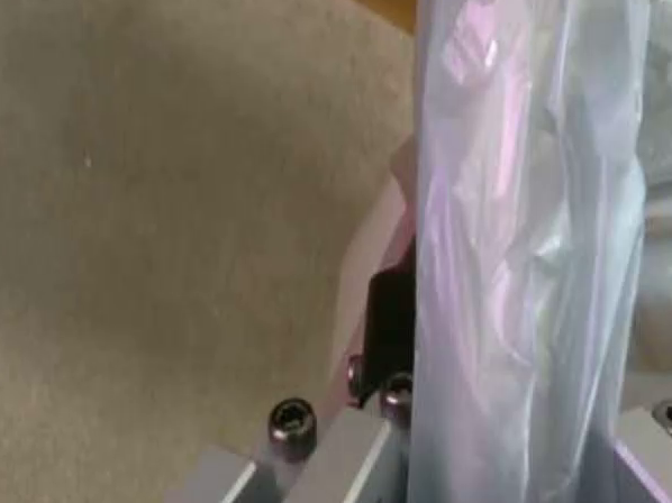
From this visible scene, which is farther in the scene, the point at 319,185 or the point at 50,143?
the point at 319,185

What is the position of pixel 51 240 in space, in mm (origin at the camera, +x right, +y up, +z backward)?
(-181, 5, -375)

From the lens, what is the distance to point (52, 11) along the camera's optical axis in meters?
0.40

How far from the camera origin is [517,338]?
0.09m

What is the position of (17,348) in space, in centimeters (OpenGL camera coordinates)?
(-19.3, -4.5, -35.8)

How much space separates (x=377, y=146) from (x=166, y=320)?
200 millimetres

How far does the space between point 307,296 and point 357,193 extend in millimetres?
80

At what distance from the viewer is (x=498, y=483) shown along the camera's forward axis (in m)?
0.09

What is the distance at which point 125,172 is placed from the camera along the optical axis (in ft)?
1.30

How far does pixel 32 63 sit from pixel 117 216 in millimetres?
93

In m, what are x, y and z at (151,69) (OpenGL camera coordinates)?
(-0.132, 0.099, -0.414)

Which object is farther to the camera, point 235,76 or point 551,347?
point 235,76

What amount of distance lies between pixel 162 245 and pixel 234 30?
14.0 cm

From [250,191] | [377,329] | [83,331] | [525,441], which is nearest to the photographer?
[525,441]

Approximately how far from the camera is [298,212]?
43.9 cm

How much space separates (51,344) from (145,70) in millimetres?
155

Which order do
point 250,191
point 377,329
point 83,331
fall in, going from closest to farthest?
point 377,329, point 83,331, point 250,191

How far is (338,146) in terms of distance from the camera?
45.9 cm

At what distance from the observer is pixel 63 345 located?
0.37 meters

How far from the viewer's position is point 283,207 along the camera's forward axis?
0.43 meters

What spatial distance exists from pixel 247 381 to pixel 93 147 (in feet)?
0.52

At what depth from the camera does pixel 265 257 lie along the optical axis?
0.42 meters

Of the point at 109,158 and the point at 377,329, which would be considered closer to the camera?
the point at 377,329
